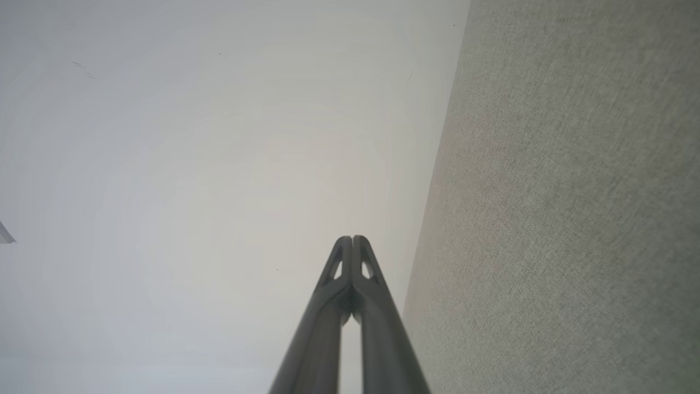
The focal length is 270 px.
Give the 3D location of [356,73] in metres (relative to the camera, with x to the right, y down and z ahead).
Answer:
(0.012, -0.271, 0.514)

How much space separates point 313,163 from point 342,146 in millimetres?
74

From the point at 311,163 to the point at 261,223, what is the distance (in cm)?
19.1

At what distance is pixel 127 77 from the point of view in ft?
1.59

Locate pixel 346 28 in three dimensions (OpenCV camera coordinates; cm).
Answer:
(-0.7, -33.3, 47.9)

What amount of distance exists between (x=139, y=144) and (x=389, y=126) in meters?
0.51

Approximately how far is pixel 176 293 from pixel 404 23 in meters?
0.82

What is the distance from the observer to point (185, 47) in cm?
48.1

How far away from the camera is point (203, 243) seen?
65.2cm

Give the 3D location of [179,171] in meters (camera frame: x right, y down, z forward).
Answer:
(-0.363, -0.096, 0.573)

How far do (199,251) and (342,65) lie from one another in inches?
21.12

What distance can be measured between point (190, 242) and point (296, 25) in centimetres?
52.3

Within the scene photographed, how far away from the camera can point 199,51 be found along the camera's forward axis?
0.49m

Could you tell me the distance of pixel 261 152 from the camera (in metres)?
0.58

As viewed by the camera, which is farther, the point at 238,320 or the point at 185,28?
the point at 238,320

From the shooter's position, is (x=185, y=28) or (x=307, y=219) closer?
(x=185, y=28)

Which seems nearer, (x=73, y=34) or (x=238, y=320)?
(x=73, y=34)

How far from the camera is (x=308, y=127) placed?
1.836 ft

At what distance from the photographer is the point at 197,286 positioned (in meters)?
0.71

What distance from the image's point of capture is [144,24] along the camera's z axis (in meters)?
0.46

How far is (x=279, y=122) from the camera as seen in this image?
0.55 m
